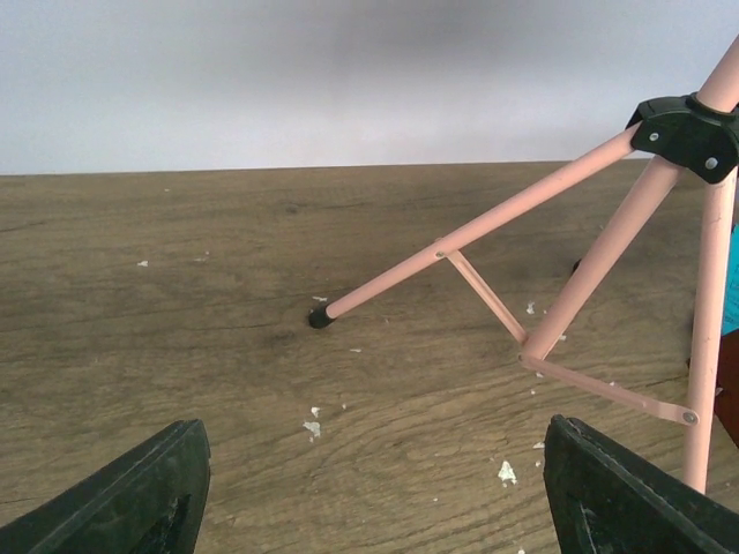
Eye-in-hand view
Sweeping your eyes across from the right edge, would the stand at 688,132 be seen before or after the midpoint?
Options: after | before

before

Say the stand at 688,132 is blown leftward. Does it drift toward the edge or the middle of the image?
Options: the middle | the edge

the middle

